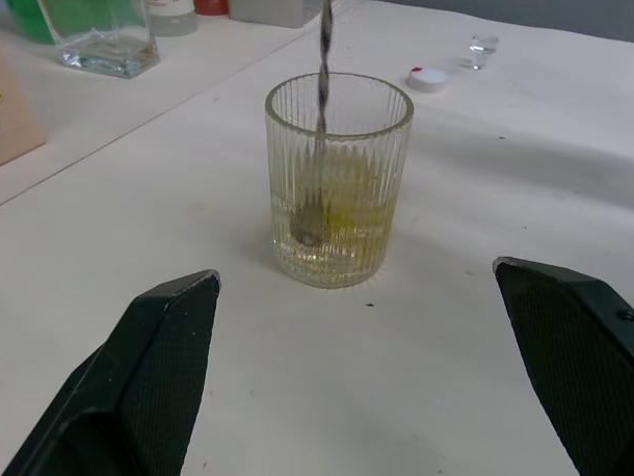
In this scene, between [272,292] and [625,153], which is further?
[625,153]

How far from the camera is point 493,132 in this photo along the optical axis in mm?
349

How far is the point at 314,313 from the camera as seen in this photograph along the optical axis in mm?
212

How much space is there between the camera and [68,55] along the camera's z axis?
41.4 centimetres

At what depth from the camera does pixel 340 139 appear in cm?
17.0

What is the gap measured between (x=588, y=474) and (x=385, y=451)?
0.10 metres

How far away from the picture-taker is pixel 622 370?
6.1 centimetres

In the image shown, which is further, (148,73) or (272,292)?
(148,73)

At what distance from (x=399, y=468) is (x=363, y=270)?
0.10m

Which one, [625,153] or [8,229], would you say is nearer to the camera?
[8,229]

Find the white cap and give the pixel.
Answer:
[430,78]

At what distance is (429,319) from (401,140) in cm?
9.0

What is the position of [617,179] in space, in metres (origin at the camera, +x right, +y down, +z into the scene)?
(0.225, -0.044, 0.303)

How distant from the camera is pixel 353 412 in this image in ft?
0.56

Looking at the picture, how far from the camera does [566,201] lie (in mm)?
282

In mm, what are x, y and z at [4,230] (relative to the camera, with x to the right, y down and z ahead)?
(-194, -5, 254)

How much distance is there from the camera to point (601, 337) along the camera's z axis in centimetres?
6.5

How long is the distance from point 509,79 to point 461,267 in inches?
11.76
